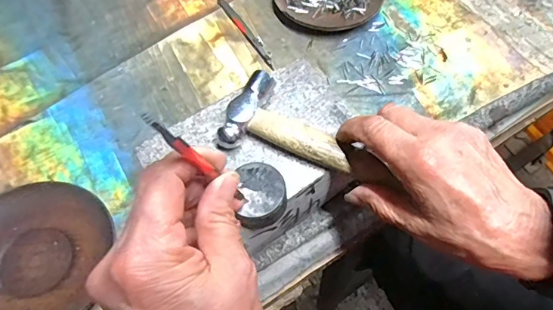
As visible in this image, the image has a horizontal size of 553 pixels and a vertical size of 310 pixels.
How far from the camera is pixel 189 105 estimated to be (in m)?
0.398

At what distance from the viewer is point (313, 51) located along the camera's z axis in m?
0.424

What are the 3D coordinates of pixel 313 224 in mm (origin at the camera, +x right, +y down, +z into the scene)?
(30, 53, 335)

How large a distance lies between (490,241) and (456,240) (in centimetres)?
1.7

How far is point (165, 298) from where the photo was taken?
0.183 meters

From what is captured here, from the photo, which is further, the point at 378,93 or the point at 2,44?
the point at 2,44

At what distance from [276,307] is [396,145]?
0.180 m

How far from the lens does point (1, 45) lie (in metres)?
0.440

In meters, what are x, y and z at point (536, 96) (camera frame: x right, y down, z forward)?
(0.240, -0.054, 0.375)

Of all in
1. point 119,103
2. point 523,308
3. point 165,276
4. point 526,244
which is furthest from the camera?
point 119,103

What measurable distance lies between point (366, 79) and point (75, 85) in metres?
0.266

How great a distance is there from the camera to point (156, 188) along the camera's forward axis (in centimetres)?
19.6

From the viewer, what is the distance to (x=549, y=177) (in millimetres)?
953

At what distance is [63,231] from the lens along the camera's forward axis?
346 millimetres

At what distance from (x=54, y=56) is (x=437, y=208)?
377 millimetres

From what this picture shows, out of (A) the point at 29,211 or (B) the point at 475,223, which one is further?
(A) the point at 29,211

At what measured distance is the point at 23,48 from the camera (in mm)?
437

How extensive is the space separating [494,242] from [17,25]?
0.465 metres

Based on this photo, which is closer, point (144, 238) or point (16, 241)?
point (144, 238)

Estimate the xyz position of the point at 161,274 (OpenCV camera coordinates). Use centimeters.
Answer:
(-4.5, 4.8, 18.3)

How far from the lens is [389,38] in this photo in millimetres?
428

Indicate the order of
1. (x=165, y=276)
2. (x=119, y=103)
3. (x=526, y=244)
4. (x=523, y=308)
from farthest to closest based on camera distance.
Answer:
(x=119, y=103) > (x=523, y=308) > (x=526, y=244) > (x=165, y=276)

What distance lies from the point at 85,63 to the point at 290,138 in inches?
9.50
